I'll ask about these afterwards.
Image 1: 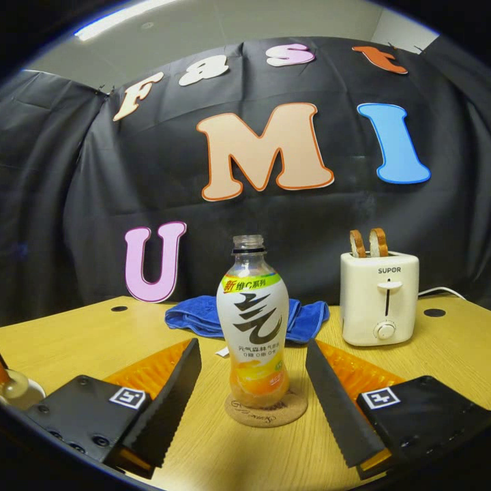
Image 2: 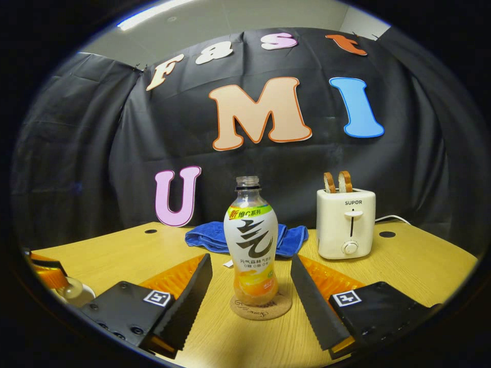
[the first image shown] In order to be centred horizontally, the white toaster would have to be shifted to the left.
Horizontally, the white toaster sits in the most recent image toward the right.
